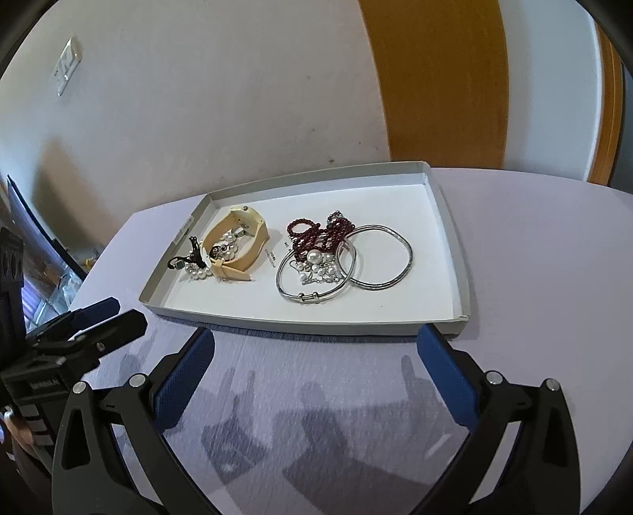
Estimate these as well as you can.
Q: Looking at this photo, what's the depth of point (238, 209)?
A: 24 cm
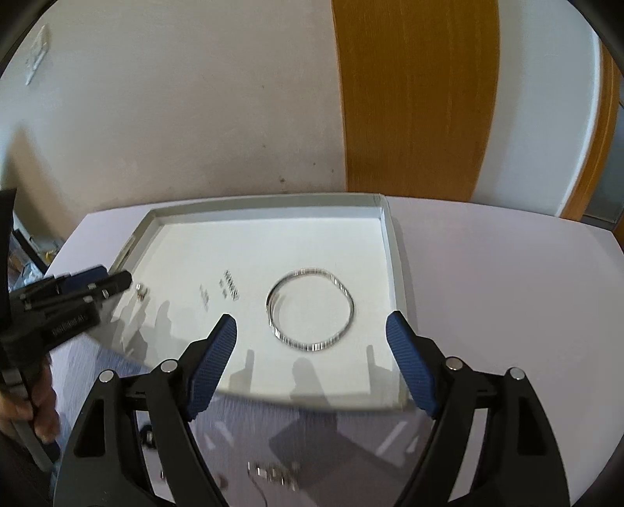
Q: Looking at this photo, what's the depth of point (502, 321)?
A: 15 cm
